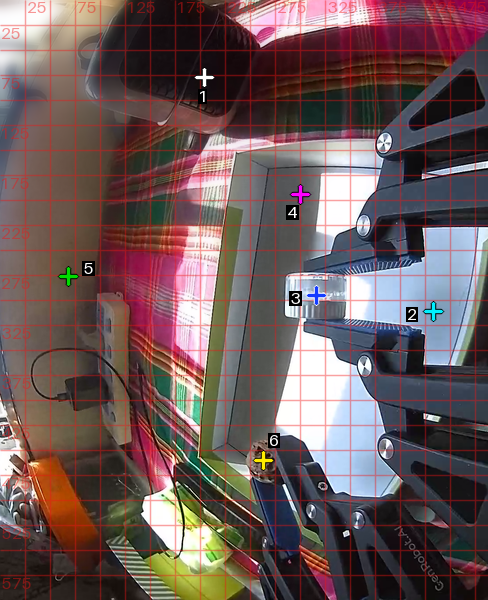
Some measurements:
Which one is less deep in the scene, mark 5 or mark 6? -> Mark 6.
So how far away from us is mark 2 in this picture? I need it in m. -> Around 0.118 m.
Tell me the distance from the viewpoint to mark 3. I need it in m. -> Around 0.104 m.
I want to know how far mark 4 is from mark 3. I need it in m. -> Around 0.092 m.
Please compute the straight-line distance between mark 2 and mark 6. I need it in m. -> Around 0.120 m.
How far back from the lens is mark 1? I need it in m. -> Around 0.152 m.
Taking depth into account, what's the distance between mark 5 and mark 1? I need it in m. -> Around 0.384 m.
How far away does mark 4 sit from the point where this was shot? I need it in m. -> Around 0.165 m.
